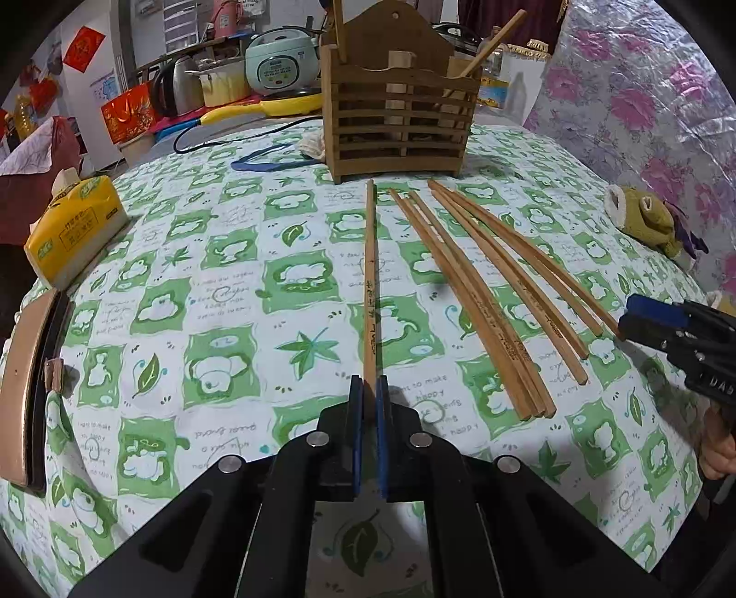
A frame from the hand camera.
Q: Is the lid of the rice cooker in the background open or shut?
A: It is shut.
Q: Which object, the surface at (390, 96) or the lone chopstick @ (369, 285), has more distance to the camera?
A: The surface at (390, 96)
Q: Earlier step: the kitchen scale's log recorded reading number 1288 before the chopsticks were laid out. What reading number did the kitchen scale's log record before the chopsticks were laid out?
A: The log recorded reading number 1288.
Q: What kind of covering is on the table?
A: The table is covered with a green and white patterned tablecloth.
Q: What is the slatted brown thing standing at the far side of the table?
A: It is a wooden holder for chopsticks and utensils.
